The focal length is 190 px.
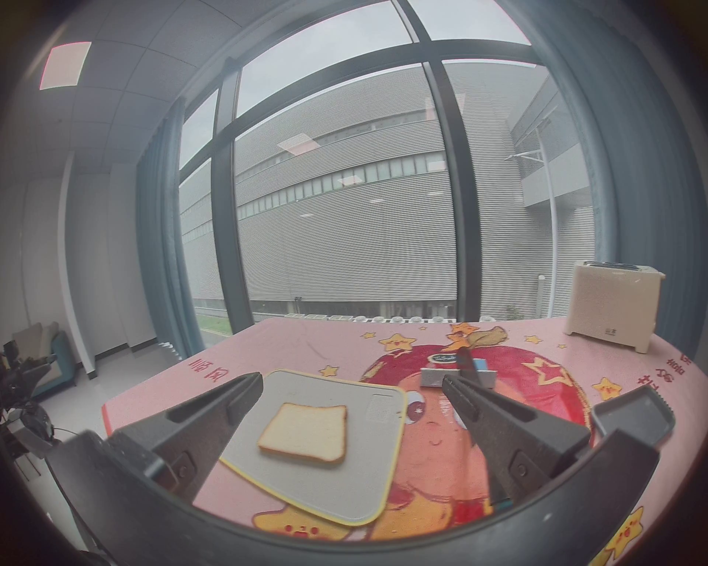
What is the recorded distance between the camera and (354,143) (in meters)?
0.842

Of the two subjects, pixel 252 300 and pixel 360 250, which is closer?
pixel 360 250

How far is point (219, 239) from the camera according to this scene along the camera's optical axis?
1.149m

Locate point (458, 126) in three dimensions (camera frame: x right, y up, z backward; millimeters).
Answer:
(416, 609, -552)

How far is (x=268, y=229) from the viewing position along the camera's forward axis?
115.7cm

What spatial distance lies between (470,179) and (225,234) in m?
1.458

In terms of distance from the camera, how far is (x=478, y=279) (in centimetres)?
65.3

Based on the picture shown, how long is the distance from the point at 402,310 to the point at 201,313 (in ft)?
6.451

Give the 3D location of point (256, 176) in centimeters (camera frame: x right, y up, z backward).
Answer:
(-63.5, 71.5, -111.0)

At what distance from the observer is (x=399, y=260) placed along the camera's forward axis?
2.943 ft

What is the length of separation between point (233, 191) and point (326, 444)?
1594 mm

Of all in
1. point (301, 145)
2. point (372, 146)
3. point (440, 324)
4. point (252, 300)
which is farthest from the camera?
point (252, 300)

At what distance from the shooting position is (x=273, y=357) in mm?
401

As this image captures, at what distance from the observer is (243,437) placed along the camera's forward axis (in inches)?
7.33

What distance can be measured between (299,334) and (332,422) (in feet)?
1.098

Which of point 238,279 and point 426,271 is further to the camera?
point 238,279

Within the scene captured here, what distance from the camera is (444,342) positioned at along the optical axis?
0.384 metres
